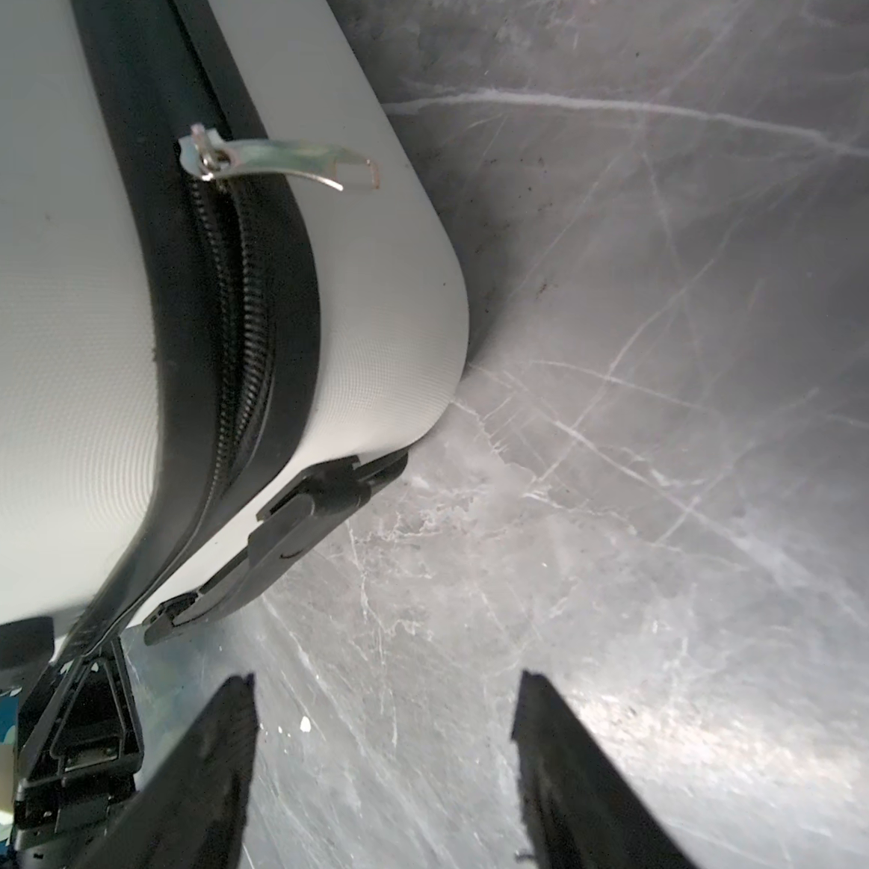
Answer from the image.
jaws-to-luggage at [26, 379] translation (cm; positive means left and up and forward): [6.5, 5.1, 2.5]
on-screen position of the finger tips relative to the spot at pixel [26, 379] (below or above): below
